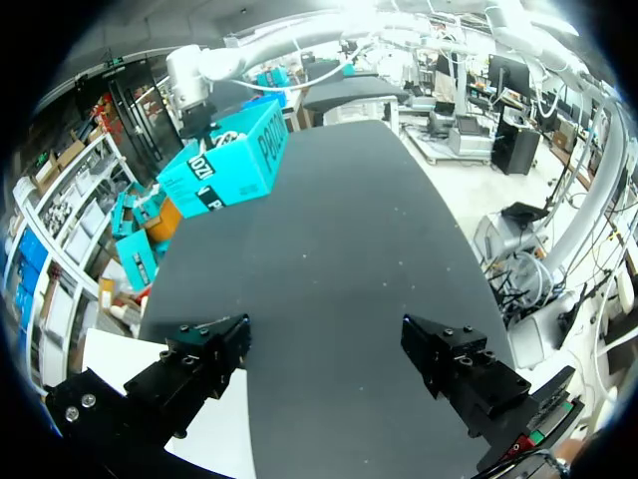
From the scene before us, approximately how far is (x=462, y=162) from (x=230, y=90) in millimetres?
2133

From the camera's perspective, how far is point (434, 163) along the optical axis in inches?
63.46

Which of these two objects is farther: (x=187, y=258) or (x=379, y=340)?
(x=187, y=258)

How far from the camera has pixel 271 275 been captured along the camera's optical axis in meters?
0.340

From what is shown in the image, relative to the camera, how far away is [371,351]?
237mm

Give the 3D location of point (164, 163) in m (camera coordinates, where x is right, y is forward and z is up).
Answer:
(-2.577, 2.484, 1.323)

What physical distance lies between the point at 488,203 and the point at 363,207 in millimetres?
1501

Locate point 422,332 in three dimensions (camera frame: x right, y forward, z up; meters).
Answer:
(0.043, 0.081, -0.039)

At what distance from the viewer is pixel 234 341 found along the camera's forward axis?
84 millimetres

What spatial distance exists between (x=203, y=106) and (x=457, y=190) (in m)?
1.691

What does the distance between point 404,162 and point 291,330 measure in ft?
1.518

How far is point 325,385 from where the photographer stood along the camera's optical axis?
220 mm

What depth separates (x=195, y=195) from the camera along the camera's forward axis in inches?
17.95

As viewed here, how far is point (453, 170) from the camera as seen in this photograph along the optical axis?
5.103 ft

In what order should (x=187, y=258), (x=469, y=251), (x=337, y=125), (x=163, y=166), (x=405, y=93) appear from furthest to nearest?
(x=163, y=166) > (x=405, y=93) > (x=337, y=125) > (x=187, y=258) > (x=469, y=251)

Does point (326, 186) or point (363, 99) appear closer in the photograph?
point (326, 186)

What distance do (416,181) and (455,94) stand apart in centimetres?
196.5

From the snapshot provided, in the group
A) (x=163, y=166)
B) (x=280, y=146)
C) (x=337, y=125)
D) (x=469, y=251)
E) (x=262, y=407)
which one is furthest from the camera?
(x=163, y=166)

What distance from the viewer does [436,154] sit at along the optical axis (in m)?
1.606

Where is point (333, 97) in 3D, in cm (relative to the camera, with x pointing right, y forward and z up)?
(5.5, 111.6, 95.1)

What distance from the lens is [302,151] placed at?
23.93 inches

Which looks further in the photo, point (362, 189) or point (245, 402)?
point (362, 189)

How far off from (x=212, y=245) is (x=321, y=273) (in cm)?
26.2
